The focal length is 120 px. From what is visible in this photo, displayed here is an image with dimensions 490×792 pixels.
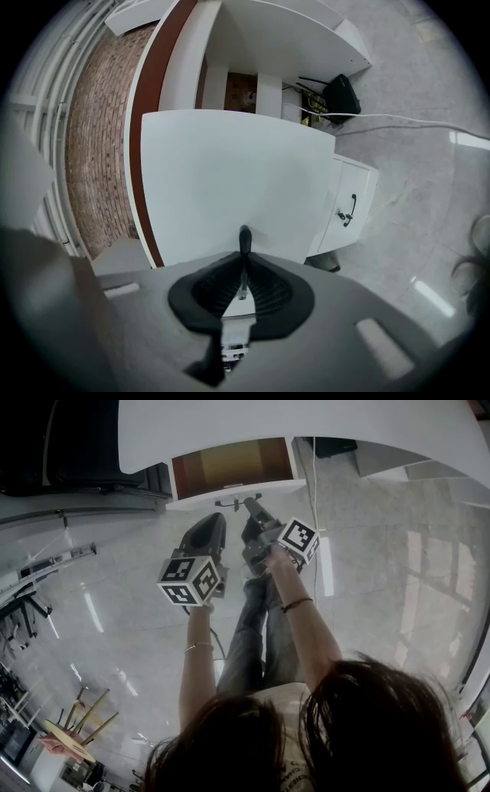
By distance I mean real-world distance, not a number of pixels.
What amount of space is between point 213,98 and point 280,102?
1.257 feet

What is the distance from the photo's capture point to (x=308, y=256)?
1.079 ft

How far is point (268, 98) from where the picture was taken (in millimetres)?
546

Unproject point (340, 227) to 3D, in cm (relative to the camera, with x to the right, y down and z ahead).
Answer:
(33.0, 10.9, 32.4)

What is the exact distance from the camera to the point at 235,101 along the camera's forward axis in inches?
25.72

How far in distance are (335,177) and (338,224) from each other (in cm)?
16.8

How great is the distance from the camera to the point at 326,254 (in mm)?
515

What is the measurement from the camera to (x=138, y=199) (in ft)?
0.502

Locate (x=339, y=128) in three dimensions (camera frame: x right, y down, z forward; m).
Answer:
(0.515, -0.361, 0.475)

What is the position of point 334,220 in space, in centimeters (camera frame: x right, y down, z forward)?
(28.3, 7.8, 30.6)

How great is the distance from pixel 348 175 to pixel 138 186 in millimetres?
497

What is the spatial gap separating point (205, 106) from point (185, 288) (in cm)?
70.6

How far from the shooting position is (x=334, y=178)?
0.262 metres

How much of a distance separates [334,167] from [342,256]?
500 mm

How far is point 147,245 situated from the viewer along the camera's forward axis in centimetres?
17.2

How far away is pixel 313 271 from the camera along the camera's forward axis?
6.6 cm

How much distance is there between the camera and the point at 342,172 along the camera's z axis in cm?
26.2
